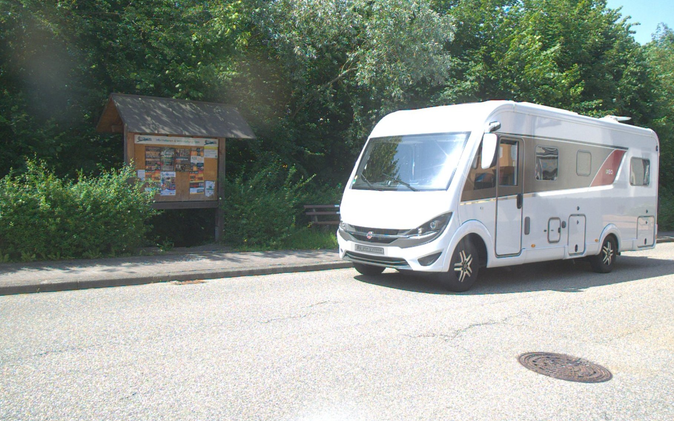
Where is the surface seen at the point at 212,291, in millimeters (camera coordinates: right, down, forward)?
(-1606, 997, 7792)

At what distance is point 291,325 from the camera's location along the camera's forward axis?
6.02 m

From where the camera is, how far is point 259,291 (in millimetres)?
7923

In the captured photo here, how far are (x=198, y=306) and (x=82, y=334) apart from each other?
1.54m

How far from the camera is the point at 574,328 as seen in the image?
656cm

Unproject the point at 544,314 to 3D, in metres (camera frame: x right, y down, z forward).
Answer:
(2.51, 1.20, 7.19)

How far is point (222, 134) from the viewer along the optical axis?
11.2 m

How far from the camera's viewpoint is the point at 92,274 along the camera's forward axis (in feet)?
27.1

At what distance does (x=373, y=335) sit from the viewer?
19.4 ft

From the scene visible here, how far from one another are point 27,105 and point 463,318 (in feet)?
26.8

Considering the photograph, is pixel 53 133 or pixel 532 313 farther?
pixel 53 133

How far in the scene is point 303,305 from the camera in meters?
7.02

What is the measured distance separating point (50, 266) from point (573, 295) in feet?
24.4

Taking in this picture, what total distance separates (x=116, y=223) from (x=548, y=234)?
688cm

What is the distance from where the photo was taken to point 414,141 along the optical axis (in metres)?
9.91

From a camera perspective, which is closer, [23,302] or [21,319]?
[21,319]

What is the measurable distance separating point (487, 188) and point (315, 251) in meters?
4.22

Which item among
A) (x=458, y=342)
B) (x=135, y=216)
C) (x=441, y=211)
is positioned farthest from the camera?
(x=135, y=216)

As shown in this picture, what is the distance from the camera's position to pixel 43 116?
34.9 ft

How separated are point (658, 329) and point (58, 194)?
8.08m

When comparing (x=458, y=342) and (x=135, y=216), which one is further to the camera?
(x=135, y=216)

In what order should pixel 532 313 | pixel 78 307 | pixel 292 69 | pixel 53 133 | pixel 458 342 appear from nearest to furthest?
pixel 458 342, pixel 78 307, pixel 532 313, pixel 53 133, pixel 292 69

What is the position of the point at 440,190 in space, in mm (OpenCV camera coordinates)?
(1522, -282, 8739)
